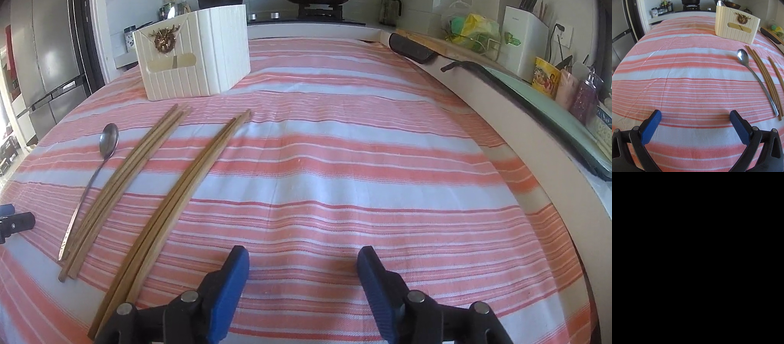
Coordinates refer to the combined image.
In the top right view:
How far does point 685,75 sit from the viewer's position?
0.15m

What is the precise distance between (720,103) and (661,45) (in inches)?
9.21

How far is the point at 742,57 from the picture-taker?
0.17m

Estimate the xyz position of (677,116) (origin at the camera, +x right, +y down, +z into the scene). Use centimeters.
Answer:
(-2.8, 4.2, 10.6)

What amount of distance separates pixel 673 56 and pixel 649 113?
0.460ft

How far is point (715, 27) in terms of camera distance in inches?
10.42

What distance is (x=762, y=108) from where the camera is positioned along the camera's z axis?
112 mm

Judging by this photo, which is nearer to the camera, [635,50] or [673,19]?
[635,50]

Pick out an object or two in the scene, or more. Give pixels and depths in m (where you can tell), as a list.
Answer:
- cream ribbed utensil holder [736, 28]: 0.210 m
- fridge [612, 34]
- metal spoon [754, 75]: 0.155 m

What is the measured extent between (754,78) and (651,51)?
278 mm

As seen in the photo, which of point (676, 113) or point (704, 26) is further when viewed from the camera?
point (704, 26)

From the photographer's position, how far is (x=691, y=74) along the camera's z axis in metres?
0.15

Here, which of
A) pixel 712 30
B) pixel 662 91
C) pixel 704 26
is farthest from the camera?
pixel 704 26

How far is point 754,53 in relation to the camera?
20.5 centimetres

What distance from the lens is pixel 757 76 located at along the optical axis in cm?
15.4

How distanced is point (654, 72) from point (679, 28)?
0.937 ft

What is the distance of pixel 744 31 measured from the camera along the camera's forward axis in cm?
21.0

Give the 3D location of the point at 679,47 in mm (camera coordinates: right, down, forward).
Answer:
(-51, -107, 204)
